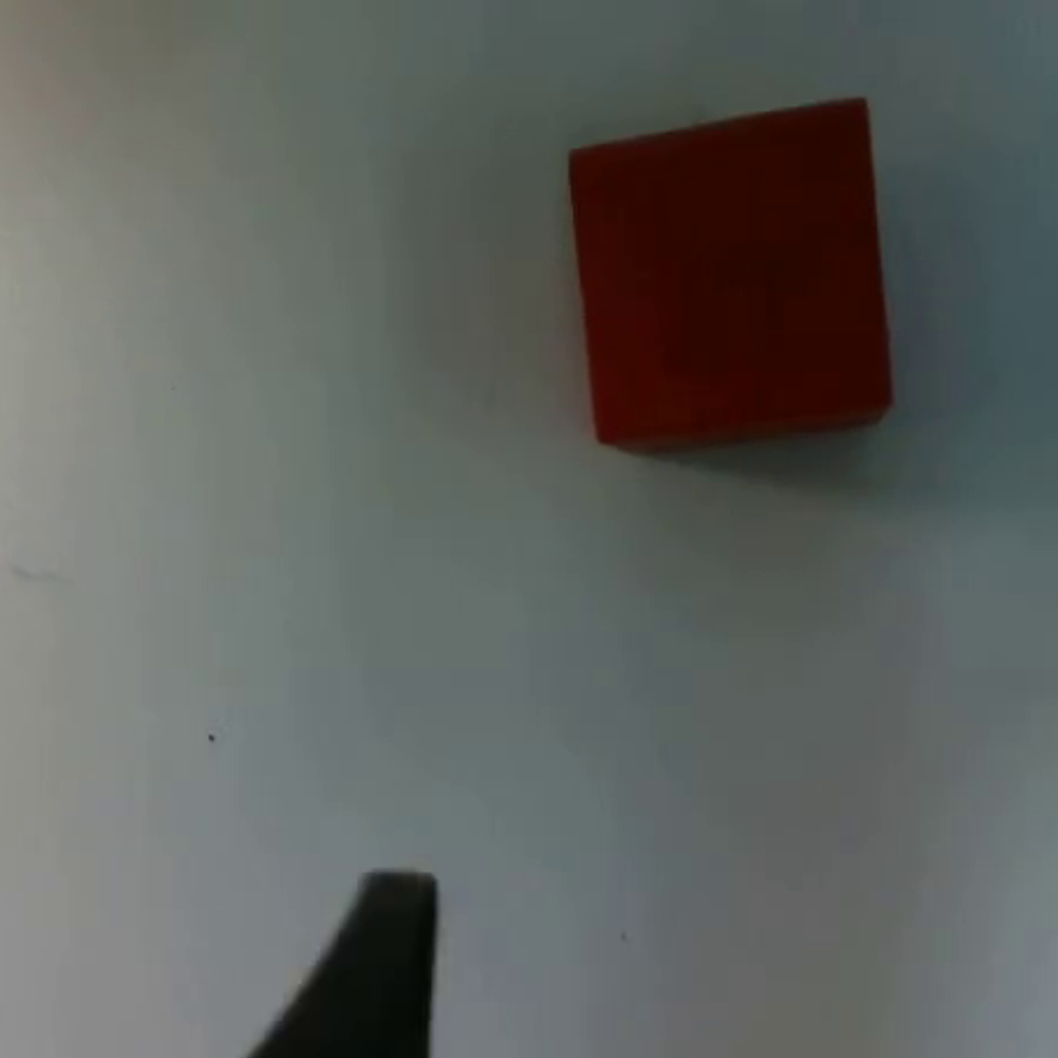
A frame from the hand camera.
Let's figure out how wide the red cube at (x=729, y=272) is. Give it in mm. Approximately 48 millimetres.
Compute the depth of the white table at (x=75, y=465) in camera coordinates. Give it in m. Approximately 0.317 metres.
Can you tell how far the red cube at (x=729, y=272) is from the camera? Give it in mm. Approximately 233 millimetres.
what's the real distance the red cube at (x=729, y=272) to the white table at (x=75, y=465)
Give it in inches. Approximately 6.2 inches.
